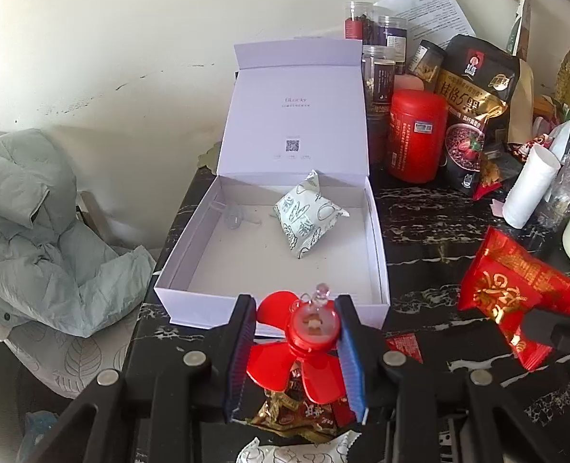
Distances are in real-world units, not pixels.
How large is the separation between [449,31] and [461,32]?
3.2cm

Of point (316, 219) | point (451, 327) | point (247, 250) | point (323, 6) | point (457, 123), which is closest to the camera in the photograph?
point (451, 327)

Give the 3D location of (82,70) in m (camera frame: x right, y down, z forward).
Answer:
(-0.515, -0.399, 0.525)

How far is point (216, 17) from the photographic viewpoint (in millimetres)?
488

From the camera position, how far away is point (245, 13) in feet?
1.587

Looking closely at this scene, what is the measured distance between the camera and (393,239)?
385 millimetres

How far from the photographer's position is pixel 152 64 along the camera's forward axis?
544 mm

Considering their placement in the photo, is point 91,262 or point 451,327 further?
point 91,262

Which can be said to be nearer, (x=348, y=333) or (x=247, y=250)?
(x=348, y=333)

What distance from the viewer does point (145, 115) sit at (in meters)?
0.623

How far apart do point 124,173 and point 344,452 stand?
807 millimetres

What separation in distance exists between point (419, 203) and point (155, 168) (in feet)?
2.093

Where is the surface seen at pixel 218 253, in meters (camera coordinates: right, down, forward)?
(-0.087, 0.029, 0.380)

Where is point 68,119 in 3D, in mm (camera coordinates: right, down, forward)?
(-598, -300, 602)

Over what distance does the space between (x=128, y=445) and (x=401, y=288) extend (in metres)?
0.321

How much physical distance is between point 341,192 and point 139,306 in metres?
0.572

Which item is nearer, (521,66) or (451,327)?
(451,327)

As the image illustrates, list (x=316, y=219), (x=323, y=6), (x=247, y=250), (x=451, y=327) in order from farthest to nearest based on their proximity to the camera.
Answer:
(x=323, y=6) → (x=247, y=250) → (x=316, y=219) → (x=451, y=327)

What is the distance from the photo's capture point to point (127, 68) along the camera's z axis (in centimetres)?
54.3

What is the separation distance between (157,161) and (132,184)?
115 millimetres

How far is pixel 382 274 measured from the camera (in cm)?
27.9

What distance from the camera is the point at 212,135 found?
2.188 ft

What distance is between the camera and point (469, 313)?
0.914ft
